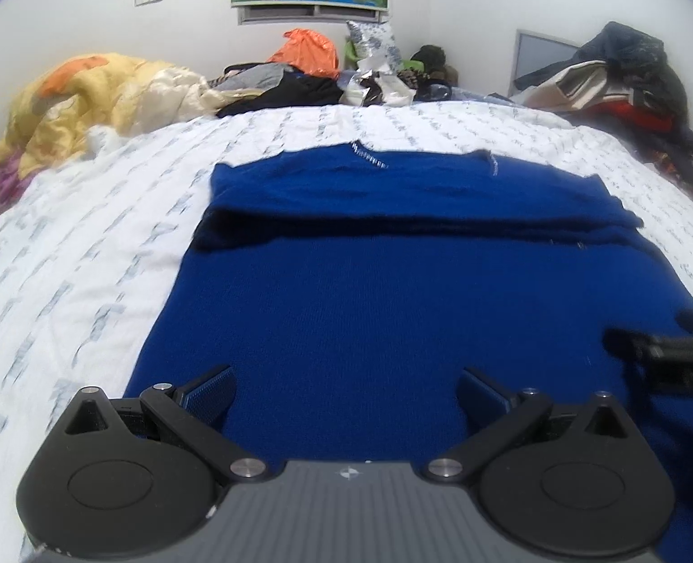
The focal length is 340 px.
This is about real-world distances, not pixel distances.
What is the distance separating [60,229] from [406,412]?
38.9cm

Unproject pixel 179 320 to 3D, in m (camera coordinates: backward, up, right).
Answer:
(-0.168, -0.021, -0.092)

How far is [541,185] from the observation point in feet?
1.070

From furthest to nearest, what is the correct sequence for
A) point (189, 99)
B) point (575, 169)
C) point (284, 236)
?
point (189, 99) > point (575, 169) > point (284, 236)

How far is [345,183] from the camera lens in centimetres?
29.6

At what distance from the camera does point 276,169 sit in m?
0.326

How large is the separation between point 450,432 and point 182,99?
0.789m

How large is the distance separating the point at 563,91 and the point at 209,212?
1711 mm

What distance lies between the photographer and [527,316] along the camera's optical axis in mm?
171

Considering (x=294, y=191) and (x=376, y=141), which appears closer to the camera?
(x=294, y=191)

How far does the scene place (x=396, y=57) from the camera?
209.7 centimetres

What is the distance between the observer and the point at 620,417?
0.065 m

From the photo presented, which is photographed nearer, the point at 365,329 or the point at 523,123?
the point at 365,329

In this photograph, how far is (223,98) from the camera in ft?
2.136

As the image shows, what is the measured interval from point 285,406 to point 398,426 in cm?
4.7

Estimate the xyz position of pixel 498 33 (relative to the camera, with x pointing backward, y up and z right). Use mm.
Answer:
(-1808, 1863, 1133)

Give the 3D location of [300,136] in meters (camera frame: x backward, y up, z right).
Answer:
(-0.453, 0.210, -0.066)

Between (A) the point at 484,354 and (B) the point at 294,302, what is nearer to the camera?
(A) the point at 484,354

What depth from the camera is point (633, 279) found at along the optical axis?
0.655ft

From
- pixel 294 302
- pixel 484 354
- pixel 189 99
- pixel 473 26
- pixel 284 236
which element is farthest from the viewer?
pixel 473 26

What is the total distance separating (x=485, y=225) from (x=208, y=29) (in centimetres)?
222.3

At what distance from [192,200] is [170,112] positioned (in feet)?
1.613

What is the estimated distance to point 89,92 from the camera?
20.93 inches
